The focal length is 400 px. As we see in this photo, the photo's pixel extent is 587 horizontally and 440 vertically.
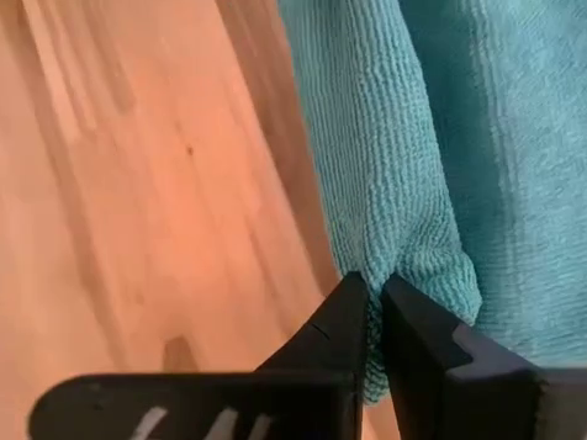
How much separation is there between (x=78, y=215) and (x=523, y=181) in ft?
0.577

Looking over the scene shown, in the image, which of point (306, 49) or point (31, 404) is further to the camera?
point (31, 404)

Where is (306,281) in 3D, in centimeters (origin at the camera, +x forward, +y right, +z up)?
(14.1, 0.5, -2.2)

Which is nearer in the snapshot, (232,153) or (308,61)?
(308,61)

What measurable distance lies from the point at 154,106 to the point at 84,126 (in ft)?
0.125

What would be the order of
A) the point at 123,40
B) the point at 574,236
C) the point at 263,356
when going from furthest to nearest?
the point at 123,40
the point at 263,356
the point at 574,236

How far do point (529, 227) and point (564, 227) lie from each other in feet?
0.036

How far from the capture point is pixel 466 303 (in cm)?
9.9

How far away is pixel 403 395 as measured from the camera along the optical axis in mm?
77

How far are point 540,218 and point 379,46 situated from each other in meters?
0.065

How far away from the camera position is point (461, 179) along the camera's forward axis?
0.113 meters

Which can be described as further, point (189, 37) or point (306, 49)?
point (189, 37)

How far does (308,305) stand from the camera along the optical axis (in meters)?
0.140

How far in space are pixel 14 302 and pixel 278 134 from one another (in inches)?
5.97

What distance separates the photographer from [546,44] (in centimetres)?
10.9

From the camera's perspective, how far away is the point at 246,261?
0.150m

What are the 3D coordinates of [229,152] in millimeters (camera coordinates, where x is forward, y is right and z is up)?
(154, -23, 26)

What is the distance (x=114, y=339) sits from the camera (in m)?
0.175

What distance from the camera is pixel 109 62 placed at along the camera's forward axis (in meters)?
0.179

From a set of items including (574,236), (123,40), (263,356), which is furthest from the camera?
(123,40)

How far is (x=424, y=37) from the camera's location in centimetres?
11.8

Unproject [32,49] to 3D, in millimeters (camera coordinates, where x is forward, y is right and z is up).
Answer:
(196, -119, 78)
